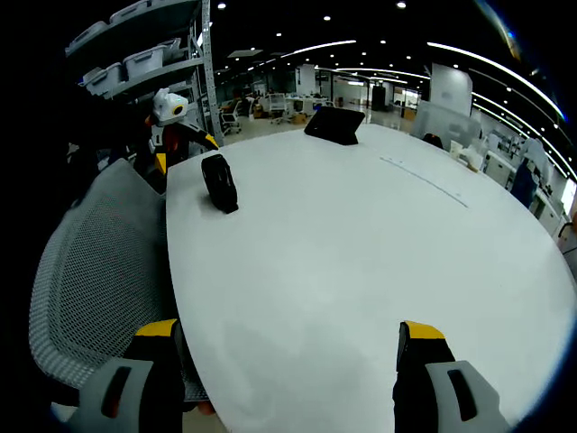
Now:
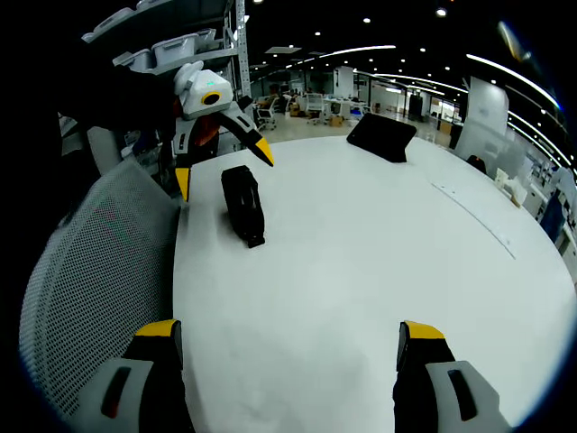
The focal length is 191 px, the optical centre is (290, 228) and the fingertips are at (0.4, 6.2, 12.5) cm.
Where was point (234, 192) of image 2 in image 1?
[213, 171]
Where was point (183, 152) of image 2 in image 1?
[159, 145]
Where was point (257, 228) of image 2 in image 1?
[232, 198]
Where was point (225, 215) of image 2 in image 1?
[205, 197]
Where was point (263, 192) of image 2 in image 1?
[235, 173]
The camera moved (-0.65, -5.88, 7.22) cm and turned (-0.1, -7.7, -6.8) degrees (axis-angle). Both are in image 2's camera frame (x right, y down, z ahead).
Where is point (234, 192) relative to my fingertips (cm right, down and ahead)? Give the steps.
In image 1: (213, 171)
Lens distortion: too large to triangulate
Depth ≈ 23.6 cm
Right of the camera ≈ -7.2 cm
Down from the camera ≈ -4.6 cm
From the fingertips = (right, down, depth) − fingertips = (-7.2, -4.6, 23.6) − (0.4, 6.2, 12.5) = (-7.6, -10.8, 11.1) cm
Would the fingertips close on that exact spot? no
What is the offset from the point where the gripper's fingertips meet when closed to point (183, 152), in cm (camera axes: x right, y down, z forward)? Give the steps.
In image 1: (159, 145)
Lens distortion: too large to triangulate
Depth ≈ 23.4 cm
Right of the camera ≈ -15.8 cm
Down from the camera ≈ -11.2 cm
From the fingertips = (right, down, depth) − fingertips = (-15.8, -11.2, 23.4) − (0.4, 6.2, 12.5) = (-16.2, -17.4, 10.9) cm
Would the fingertips close on that exact spot? no
